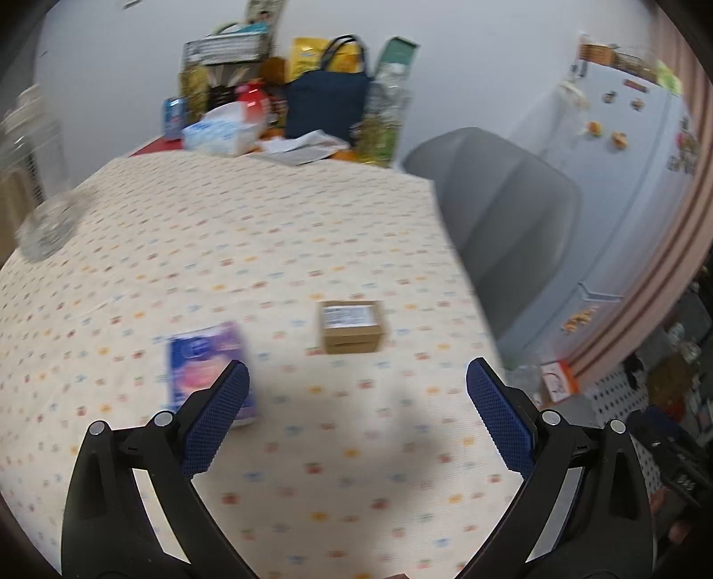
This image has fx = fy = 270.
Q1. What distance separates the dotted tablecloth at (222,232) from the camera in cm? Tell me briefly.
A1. 27.8 cm from the camera.

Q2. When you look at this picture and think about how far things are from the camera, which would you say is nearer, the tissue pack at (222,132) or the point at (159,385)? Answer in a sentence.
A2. The point at (159,385) is nearer.

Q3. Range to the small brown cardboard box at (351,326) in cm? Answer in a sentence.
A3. The small brown cardboard box at (351,326) sits about 19.3 cm away.

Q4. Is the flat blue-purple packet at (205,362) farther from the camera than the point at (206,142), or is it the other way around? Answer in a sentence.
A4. The point at (206,142) sits farther back.

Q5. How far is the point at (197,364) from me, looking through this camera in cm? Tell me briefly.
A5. 15.1 cm.

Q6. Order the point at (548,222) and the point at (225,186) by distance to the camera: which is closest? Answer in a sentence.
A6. That would be the point at (225,186).

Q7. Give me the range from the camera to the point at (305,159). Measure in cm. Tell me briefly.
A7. Close to 48.2 cm.

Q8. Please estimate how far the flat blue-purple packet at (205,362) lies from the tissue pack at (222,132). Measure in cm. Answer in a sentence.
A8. That's roughly 44.5 cm.

